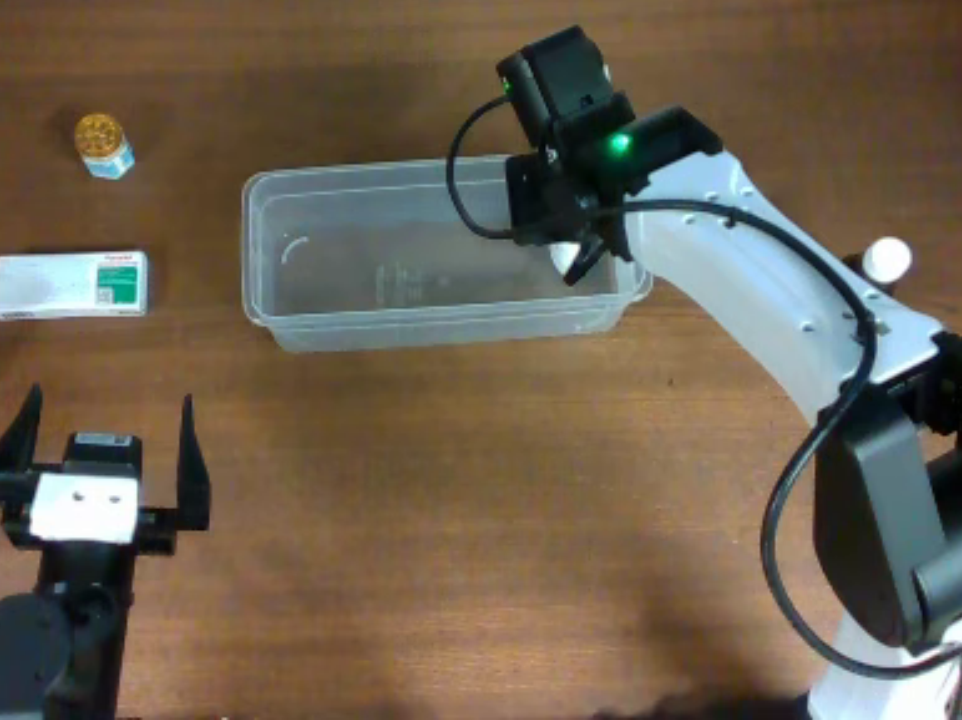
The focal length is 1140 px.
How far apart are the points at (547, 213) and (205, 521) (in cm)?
31.5
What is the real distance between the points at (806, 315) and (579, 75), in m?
0.230
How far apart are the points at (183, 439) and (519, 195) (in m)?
0.285
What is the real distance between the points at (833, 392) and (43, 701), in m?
0.416
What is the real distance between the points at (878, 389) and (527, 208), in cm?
36.7
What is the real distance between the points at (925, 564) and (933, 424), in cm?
6.7
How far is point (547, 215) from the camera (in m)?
0.807
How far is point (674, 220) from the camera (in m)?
0.583
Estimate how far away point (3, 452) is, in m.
0.708
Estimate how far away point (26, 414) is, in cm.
73.3
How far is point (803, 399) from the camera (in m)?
0.525
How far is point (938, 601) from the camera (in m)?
0.481
